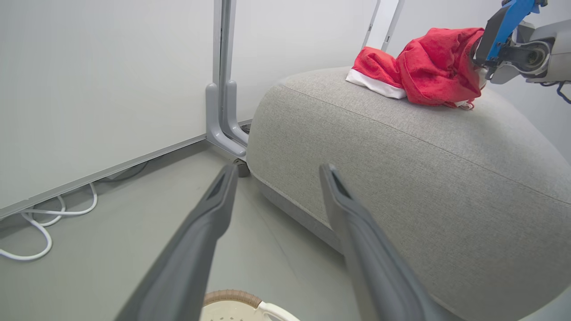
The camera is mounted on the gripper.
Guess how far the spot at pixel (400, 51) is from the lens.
approx. 50.3 inches
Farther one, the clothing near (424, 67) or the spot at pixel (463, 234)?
the clothing near (424, 67)
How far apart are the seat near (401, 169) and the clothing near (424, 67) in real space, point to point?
approx. 6.7 inches
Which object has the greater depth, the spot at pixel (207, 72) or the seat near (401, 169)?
the spot at pixel (207, 72)
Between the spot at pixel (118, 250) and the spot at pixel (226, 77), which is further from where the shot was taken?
the spot at pixel (226, 77)
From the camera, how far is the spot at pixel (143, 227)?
approx. 19.0 inches
